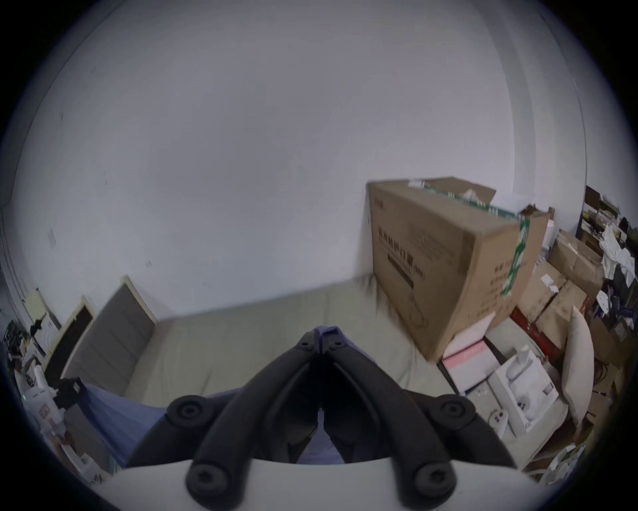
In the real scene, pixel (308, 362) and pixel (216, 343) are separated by 36.9in, point to point.
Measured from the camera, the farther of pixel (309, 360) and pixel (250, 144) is pixel (250, 144).
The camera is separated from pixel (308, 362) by 3.1in.
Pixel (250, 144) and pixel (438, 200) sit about 29.1in from each other.
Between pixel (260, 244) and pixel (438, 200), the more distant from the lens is pixel (260, 244).
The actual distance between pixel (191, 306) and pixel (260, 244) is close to 25.1in.
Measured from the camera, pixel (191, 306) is 38.4in away.
